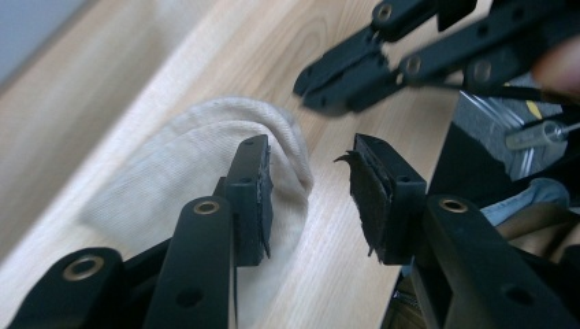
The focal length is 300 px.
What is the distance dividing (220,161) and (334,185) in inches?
2.82

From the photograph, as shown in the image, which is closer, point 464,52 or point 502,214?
point 464,52

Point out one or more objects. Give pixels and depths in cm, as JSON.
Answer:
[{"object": "sock", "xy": [205, 172], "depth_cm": 13.3}]

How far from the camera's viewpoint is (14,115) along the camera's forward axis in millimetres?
130

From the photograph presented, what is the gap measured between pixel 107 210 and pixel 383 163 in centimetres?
11.4

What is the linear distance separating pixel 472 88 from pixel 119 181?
0.14 m

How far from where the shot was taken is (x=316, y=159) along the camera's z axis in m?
0.17

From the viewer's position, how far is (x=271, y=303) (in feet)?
0.49

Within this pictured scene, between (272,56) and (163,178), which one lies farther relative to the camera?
(272,56)

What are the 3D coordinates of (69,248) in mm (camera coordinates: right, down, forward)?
(-96, 36, 127)

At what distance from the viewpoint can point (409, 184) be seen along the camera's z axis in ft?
0.25

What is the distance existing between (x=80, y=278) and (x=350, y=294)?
0.470 ft

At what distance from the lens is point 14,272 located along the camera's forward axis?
12.0cm

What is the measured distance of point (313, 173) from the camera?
17.2 centimetres

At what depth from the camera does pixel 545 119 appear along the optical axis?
1252 millimetres

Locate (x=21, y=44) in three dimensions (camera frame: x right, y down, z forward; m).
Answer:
(-0.119, -0.053, 0.130)

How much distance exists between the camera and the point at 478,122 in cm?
114.0

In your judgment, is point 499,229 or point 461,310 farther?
point 499,229
